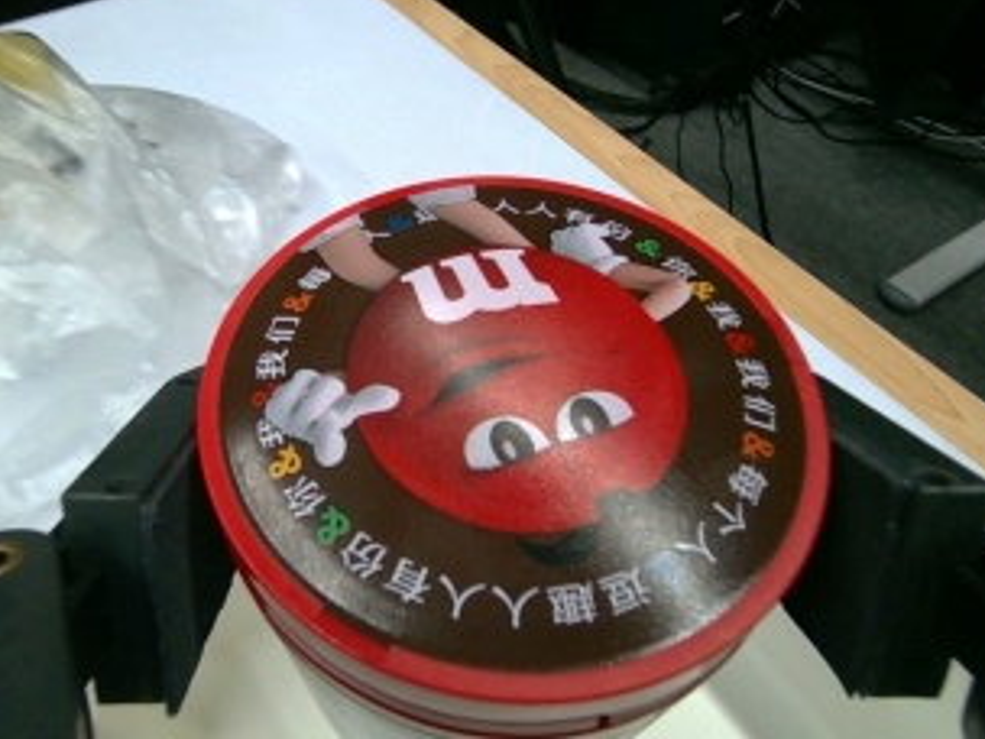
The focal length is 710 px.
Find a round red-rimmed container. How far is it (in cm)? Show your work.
Position in the image: (516, 435)
Edges: (202, 457), (827, 457)
Size in the image = 827 - 202 = 625 px
Real size ~ 6.0 cm
Distance = focal length * real size / size in the image = 710 * 6.0 / 625 = 6.8 cm
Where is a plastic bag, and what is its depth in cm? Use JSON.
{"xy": [11, 225], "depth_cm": 24.0}
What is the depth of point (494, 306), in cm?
7.6
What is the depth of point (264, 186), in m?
0.331
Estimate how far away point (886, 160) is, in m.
1.484
